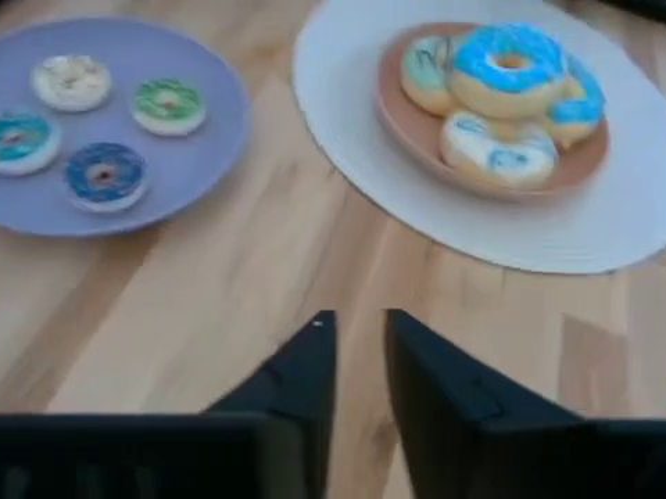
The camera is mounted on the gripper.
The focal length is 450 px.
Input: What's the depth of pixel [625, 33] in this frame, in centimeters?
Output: Approx. 48.4 centimeters.
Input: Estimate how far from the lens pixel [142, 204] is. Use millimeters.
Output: Approx. 274 millimeters.
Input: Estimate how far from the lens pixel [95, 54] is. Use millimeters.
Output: Approx. 325 millimeters.
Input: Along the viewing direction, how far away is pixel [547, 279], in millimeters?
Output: Approx. 305 millimeters.
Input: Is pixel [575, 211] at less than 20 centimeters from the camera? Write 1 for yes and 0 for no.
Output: 0
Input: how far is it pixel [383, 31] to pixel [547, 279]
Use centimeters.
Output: Approx. 26.1 centimeters.
